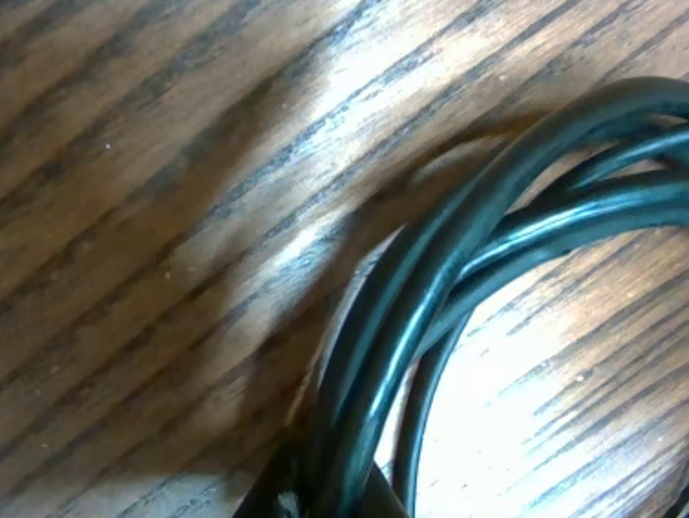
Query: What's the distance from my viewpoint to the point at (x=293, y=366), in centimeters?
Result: The camera is 9.2 cm from the point at (x=293, y=366).
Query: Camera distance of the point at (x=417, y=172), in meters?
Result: Its depth is about 0.088 m.
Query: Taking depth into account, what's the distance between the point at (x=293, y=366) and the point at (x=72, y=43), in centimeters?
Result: The distance is about 5.4 cm.
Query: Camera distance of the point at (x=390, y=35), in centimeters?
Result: I'd estimate 8.0 cm.
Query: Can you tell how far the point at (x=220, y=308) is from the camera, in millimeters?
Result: 85 mm or so.
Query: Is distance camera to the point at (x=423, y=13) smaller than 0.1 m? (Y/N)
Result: Y
